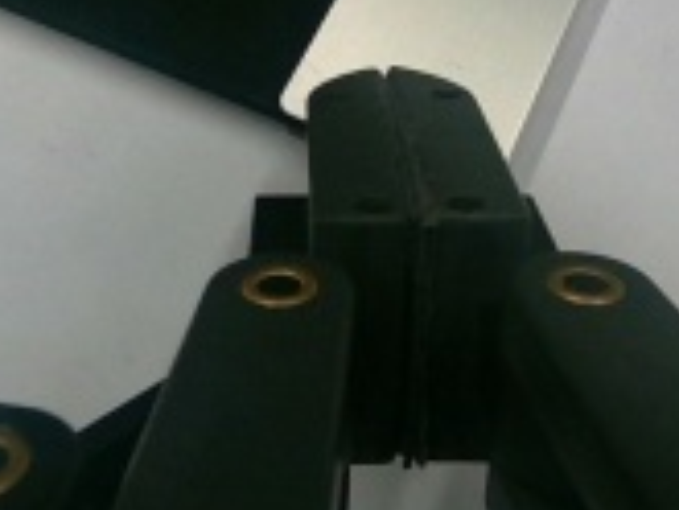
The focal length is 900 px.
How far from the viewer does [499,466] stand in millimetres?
84

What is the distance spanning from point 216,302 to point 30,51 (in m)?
0.068

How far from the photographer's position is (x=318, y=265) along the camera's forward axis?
0.257 ft

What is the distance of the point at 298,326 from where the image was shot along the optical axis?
0.071 meters

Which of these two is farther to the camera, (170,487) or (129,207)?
(129,207)

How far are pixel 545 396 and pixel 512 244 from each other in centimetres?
1.6

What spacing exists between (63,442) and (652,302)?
47mm

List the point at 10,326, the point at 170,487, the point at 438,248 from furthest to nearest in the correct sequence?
the point at 10,326 → the point at 438,248 → the point at 170,487

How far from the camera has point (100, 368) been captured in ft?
0.352

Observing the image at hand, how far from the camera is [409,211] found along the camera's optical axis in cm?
8.1

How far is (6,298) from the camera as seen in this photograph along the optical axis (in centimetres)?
11.1

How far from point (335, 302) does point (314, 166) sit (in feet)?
0.060

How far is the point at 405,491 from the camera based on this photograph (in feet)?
0.323

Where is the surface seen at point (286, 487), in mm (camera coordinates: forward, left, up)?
(56, 3, -14)

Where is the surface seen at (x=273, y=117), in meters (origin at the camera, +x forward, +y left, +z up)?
(0.116, 0.009, 0.018)

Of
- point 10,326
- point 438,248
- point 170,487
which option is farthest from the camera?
point 10,326

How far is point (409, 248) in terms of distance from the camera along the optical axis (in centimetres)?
8.0

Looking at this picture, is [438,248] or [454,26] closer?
[438,248]

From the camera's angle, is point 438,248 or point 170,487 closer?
point 170,487

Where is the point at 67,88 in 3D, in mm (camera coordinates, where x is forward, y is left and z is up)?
(121, 37, 23)

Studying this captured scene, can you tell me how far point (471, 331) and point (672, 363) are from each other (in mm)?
20

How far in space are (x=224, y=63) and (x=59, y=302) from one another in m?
0.037

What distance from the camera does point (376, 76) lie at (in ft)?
0.364
